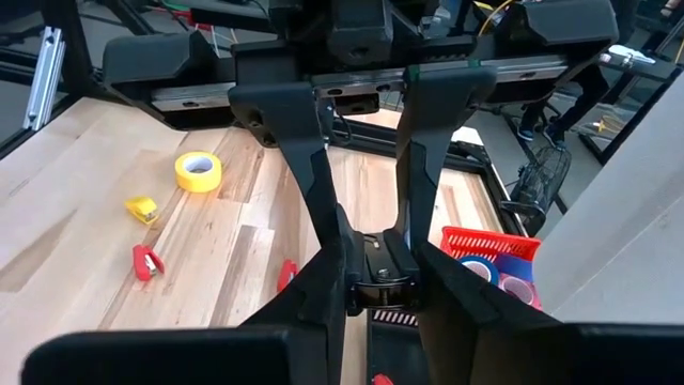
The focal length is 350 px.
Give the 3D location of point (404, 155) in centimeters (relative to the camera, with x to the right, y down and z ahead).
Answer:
(2.2, -1.5, 13.7)

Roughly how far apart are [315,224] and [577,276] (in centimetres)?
19.1

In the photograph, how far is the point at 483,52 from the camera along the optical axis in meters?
0.139

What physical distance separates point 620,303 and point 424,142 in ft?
0.549

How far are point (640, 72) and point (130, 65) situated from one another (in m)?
2.750

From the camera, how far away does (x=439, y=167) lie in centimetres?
12.9

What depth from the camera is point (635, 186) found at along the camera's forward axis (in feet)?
0.640

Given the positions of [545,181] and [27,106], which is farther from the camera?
[545,181]

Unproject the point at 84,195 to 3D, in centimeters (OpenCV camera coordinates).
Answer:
(-33.3, 0.3, 43.3)

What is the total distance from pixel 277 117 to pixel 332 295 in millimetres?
77

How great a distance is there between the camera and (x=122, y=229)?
41.0 cm

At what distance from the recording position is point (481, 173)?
677 millimetres

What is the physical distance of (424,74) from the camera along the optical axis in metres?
0.120

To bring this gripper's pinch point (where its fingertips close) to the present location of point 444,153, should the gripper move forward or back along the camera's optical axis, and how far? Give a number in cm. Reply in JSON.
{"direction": "forward", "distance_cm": 2.0}

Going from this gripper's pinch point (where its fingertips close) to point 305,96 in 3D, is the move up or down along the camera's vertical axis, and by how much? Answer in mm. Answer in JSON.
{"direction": "up", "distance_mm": 52}

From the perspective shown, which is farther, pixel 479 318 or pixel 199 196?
pixel 199 196

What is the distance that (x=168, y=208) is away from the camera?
1.477 feet

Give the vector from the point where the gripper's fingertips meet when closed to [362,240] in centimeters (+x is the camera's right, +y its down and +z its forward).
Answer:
(-0.6, -0.2, 1.1)

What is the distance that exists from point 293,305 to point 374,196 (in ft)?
1.639

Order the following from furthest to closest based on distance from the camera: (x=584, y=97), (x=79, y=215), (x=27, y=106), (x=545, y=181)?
(x=584, y=97)
(x=545, y=181)
(x=27, y=106)
(x=79, y=215)

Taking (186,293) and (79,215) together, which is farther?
(79,215)

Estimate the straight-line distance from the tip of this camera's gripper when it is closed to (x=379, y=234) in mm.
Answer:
15

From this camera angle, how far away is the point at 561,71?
139 mm

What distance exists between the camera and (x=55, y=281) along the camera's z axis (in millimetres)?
348

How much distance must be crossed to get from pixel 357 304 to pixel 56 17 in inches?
25.91

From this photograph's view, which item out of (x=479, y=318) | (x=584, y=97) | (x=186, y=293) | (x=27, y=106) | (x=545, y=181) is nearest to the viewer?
(x=479, y=318)

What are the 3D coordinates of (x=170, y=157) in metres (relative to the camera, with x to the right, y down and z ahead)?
(-0.269, -0.052, 0.520)
